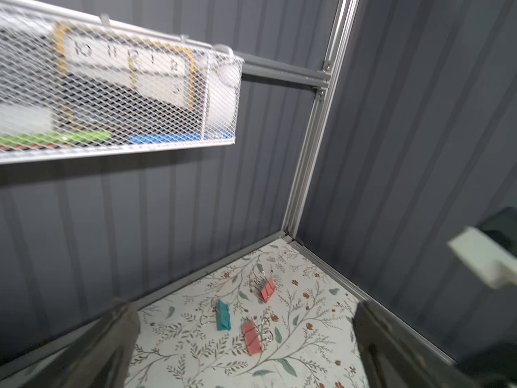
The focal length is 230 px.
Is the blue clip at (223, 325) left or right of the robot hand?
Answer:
Left
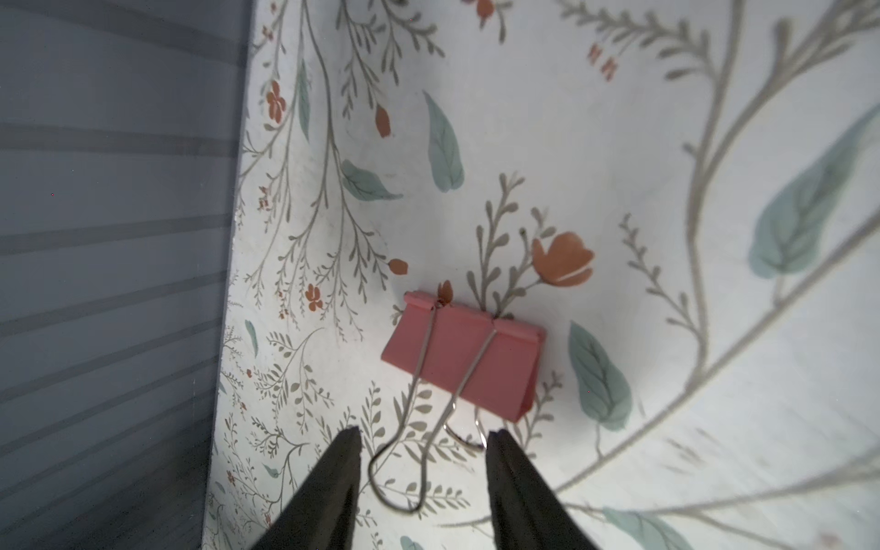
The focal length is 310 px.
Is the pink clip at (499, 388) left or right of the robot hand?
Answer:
Right
